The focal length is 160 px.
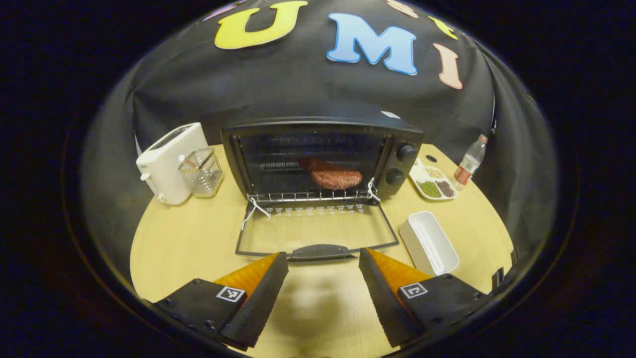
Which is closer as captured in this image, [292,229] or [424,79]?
[292,229]

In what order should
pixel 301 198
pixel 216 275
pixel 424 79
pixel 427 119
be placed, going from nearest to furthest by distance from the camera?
pixel 216 275
pixel 301 198
pixel 424 79
pixel 427 119

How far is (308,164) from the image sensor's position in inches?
12.86

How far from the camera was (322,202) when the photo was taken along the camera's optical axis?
0.345m

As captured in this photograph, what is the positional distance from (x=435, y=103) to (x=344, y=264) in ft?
2.479

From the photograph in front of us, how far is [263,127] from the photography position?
0.677ft

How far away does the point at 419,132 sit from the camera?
231mm

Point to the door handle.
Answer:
(320, 251)

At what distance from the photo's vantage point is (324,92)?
460 mm

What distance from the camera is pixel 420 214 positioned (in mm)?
278

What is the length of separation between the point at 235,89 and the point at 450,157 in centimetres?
106.9

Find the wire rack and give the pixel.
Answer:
[308, 196]

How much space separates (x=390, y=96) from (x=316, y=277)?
0.659 meters

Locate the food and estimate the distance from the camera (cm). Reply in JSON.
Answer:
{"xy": [335, 177], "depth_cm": 29.9}

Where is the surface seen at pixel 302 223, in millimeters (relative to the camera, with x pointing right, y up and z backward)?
(-31, -92, -299)

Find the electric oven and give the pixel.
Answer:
[323, 154]

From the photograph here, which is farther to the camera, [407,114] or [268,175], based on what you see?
[407,114]

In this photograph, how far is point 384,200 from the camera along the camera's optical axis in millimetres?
357

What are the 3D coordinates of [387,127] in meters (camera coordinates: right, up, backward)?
(0.111, 0.102, -0.225)

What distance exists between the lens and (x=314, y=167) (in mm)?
317

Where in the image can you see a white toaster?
[171, 161]

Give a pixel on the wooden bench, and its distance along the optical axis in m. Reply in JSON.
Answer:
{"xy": [189, 238], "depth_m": 0.241}

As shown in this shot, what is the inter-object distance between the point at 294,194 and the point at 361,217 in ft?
0.495
